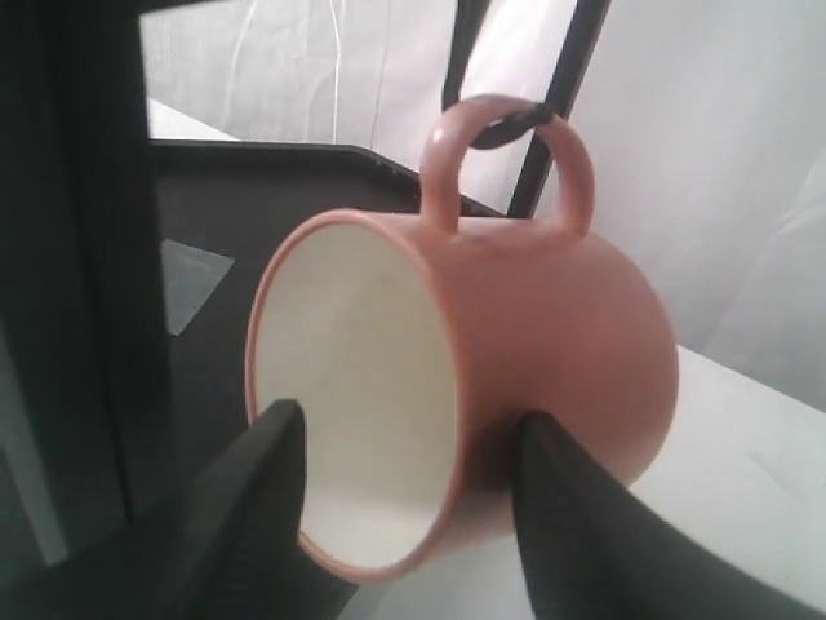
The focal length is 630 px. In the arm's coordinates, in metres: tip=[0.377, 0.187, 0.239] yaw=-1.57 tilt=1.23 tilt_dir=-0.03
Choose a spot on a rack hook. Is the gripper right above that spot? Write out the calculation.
Rack hook: at (510, 123)
Going straight down, the gripper lands at: (390, 546)
Gap right in the picture ≈ 0.017 m
Gap up in the picture ≈ 0.057 m
Picture right, in the arm's axes = (cos(yaw), sin(yaw)) = (cos(-1.57), sin(-1.57)) = (0.001, -1.000)
Picture up, in the arm's axes = (-sin(yaw), cos(yaw)) = (1.000, 0.001)
Move = gap right × picture right + gap up × picture up = 0.017 × (0.001, -1.000) + 0.057 × (1.000, 0.001) = (0.057, -0.017) m
Goal = tip + move = (0.377, 0.187) + (0.057, -0.017) = (0.434, 0.170) m
Length of the move = √(0.057² + (-0.017)²) = 0.059 m
Lined up (within 0.02 m)? 0.059 ≥ 0.02, so no
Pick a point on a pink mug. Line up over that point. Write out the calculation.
Pink mug: at (555, 335)
Going straight down, the gripper lands at: (390, 546)
Gap right in the picture ≈ 0.030 m
Gap up in the picture ≈ 0.024 m
Picture right, in the arm's axes = (cos(yaw), sin(yaw)) = (cos(-1.57), sin(-1.57)) = (0.001, -1.000)
Picture up, in the arm's axes = (-sin(yaw), cos(yaw)) = (1.000, 0.001)
Move = gap right × picture right + gap up × picture up = 0.030 × (0.001, -1.000) + 0.024 × (1.000, 0.001) = (0.024, -0.030) m
Goal = tip + move = (0.377, 0.187) + (0.024, -0.030) = (0.401, 0.157) m
Length of the move = √(0.024² + (-0.030)²) = 0.038 m
Lined up before the move (within 0.02 m)? 0.038 ≥ 0.02, so no
